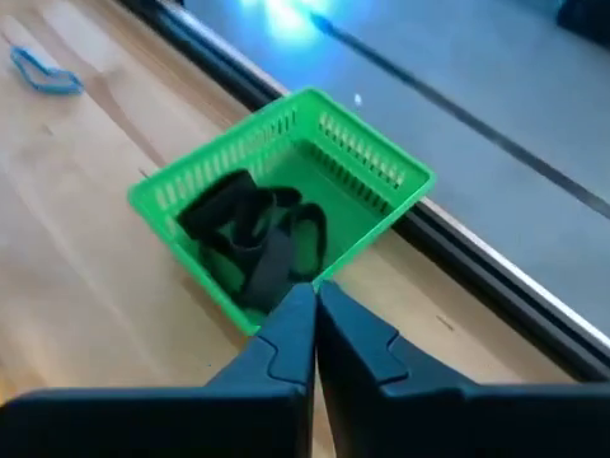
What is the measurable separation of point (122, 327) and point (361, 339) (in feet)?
0.677

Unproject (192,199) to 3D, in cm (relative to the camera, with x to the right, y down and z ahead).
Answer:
(-7.1, -1.9, 25.6)

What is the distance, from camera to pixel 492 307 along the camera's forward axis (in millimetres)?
276

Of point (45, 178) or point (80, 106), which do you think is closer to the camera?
point (45, 178)

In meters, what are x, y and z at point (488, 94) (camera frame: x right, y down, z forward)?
(0.776, -0.569, 1.798)

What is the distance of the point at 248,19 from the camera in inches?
74.78

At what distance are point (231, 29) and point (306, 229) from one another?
72.35 inches

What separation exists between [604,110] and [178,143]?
2.104m

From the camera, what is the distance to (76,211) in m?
0.275

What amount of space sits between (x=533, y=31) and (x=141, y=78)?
2.357 m

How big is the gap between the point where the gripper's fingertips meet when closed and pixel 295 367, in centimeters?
4.8

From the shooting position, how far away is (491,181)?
153.9 centimetres

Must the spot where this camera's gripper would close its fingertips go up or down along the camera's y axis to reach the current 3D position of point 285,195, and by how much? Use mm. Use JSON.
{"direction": "up", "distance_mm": 41}

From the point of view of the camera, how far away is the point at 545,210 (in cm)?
149.7

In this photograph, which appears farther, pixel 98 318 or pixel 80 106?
pixel 80 106

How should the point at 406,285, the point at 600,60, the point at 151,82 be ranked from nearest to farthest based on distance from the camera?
the point at 406,285
the point at 151,82
the point at 600,60

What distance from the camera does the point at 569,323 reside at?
0.259 meters

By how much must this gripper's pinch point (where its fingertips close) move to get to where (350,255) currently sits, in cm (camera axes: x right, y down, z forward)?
(2.0, -0.5, 11.4)

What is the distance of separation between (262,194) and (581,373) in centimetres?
21.9

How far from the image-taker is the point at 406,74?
71.53 inches

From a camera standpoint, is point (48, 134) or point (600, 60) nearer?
point (48, 134)

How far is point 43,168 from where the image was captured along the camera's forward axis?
29.0 cm

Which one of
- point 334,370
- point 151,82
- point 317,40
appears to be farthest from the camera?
point 317,40

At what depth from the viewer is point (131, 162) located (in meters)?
0.305

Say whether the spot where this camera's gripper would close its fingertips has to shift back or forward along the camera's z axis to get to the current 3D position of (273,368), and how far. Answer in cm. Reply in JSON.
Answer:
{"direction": "back", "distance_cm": 4.8}

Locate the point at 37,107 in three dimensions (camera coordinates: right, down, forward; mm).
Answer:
(-219, -99, 322)

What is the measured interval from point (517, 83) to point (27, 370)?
2106mm
